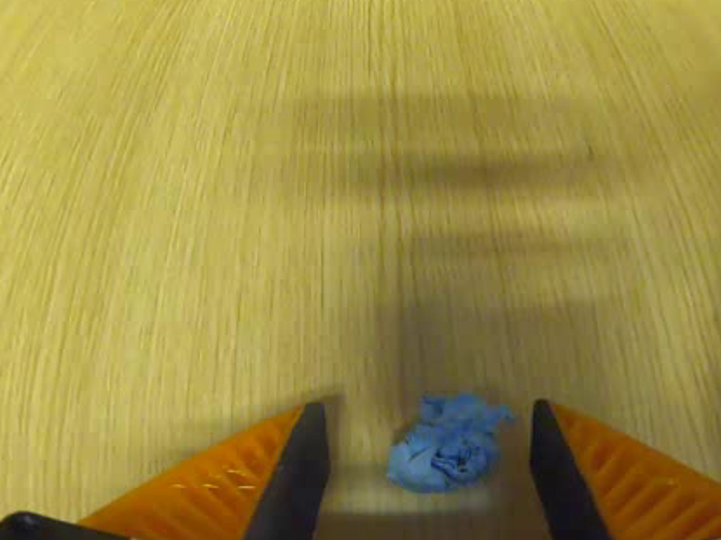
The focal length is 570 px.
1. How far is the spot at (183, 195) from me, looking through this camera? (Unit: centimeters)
19.2 centimeters
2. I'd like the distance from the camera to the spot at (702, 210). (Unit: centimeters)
17.1 centimeters
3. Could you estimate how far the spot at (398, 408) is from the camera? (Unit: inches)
6.1 inches
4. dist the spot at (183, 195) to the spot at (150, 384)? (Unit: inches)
3.0 inches
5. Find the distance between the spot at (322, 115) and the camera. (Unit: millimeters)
201 millimeters
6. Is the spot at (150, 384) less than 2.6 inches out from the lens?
nope
